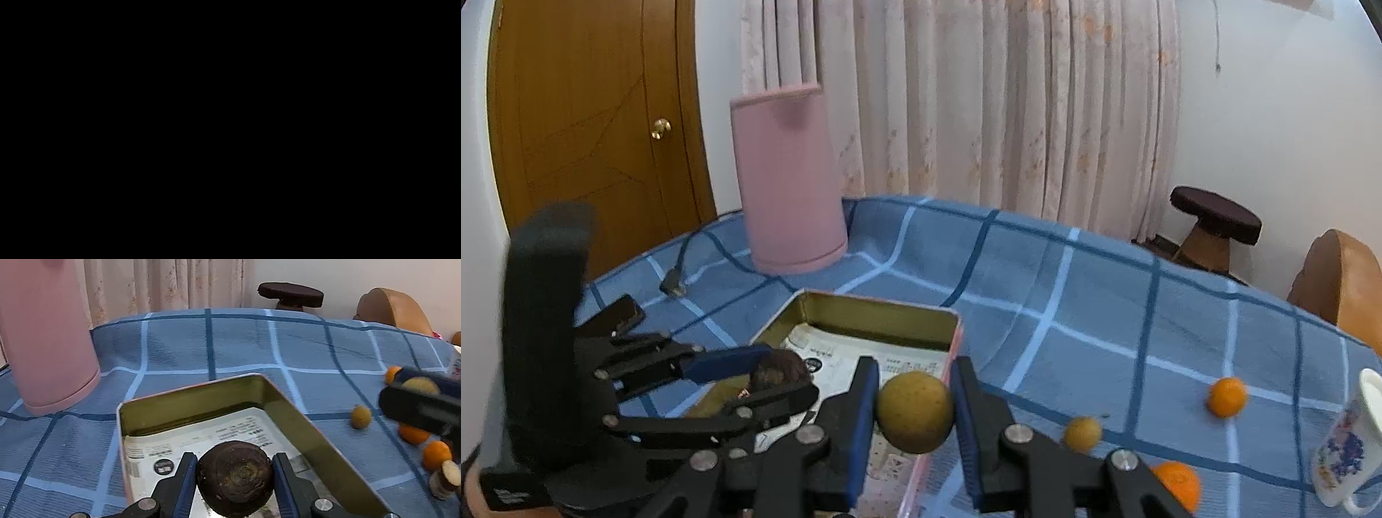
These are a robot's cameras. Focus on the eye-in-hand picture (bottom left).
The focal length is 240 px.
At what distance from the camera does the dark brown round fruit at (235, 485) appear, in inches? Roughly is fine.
~4 in.
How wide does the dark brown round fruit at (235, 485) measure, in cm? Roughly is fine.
~4 cm.
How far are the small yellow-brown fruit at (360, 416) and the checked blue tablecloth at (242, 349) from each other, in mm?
~202 mm.
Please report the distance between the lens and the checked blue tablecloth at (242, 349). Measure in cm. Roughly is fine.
~36 cm.
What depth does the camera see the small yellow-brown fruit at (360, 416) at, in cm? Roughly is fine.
~24 cm.
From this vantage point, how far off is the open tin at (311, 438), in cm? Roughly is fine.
~19 cm.
